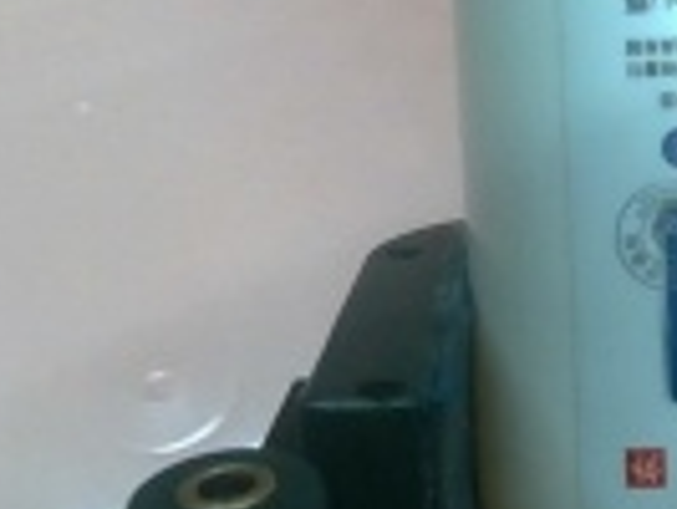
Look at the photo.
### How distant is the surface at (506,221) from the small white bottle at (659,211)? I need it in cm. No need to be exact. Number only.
1

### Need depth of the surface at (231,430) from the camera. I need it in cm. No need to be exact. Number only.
19

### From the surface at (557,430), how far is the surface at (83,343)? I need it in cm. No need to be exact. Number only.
14

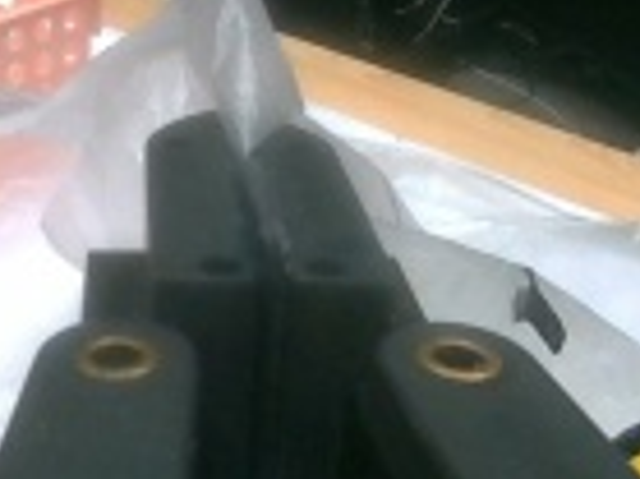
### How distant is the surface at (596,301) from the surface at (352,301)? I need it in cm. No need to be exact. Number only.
27

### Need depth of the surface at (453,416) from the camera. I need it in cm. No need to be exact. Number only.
7

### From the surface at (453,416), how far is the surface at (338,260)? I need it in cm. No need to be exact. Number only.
2

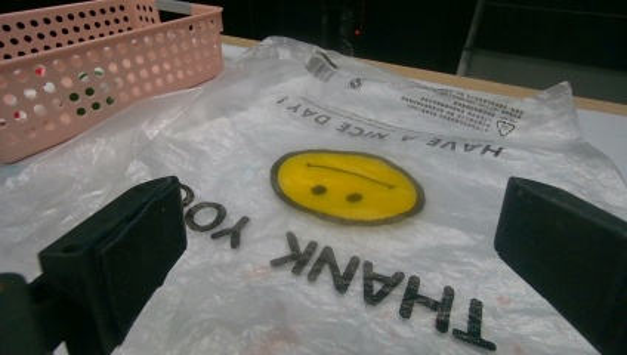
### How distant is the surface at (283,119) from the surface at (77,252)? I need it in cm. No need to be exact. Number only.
28

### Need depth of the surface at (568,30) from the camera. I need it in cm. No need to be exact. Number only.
127

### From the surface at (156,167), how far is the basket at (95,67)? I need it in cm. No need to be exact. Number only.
13

